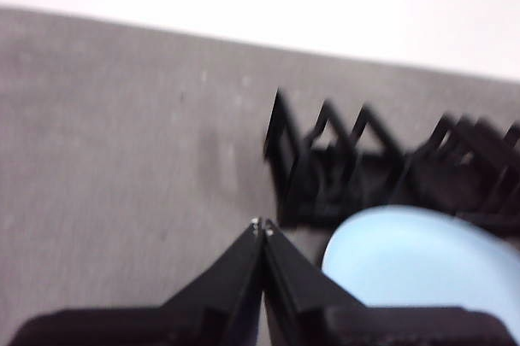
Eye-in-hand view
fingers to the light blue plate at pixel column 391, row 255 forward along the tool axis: 0.18 metres.
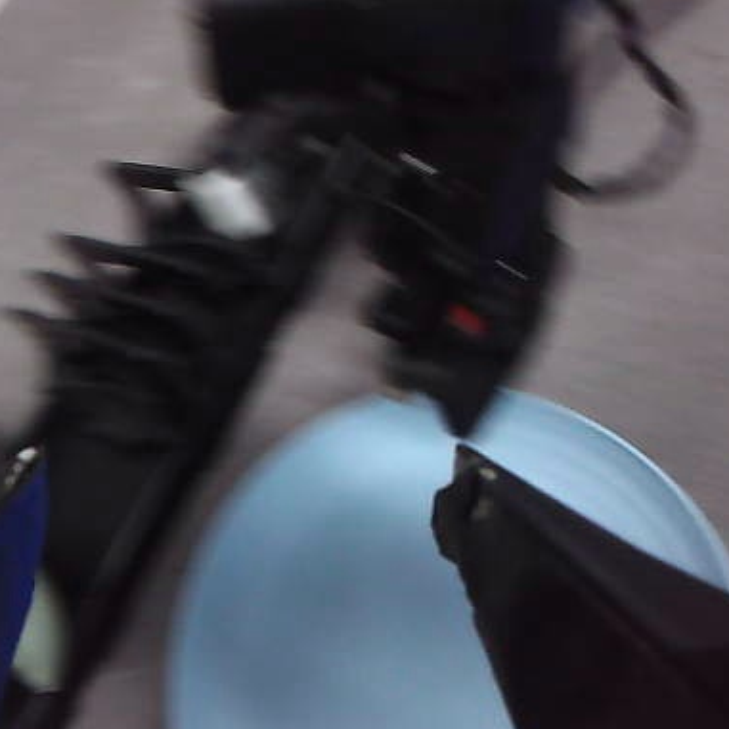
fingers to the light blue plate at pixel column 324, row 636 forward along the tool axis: 0.18 metres.
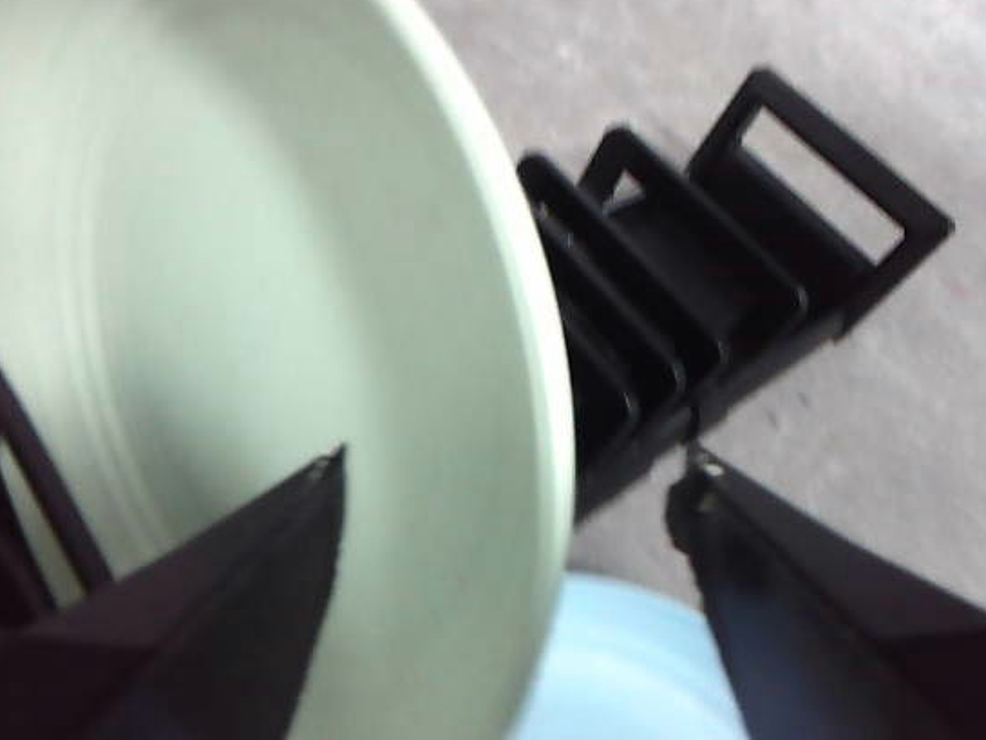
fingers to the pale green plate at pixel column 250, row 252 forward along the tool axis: 0.07 metres.
